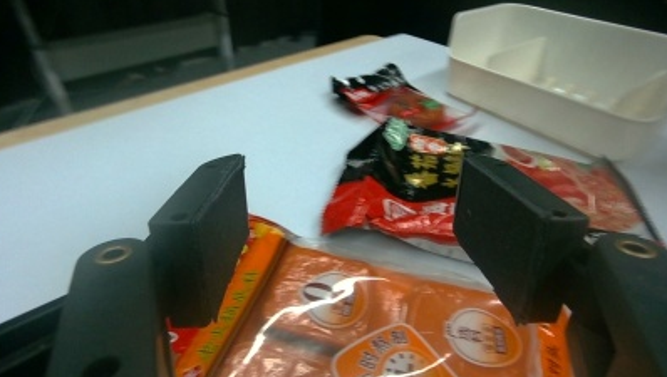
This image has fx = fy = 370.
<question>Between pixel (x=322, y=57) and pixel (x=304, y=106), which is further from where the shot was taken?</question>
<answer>It's pixel (x=322, y=57).</answer>
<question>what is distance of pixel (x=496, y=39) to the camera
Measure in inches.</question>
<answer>It's about 19.6 in away.</answer>
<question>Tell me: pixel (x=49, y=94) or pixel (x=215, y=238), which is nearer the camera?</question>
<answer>Pixel (x=215, y=238), it seems.</answer>
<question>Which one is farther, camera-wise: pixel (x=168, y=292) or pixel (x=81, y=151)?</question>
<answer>Pixel (x=81, y=151), by depth.</answer>
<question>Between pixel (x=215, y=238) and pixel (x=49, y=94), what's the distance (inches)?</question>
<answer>My estimate is 68.0 in.</answer>
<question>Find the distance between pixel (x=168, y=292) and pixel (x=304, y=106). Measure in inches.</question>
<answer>14.6 in or so.</answer>
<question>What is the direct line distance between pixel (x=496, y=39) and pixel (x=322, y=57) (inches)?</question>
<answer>Roughly 9.6 in in a straight line.</answer>
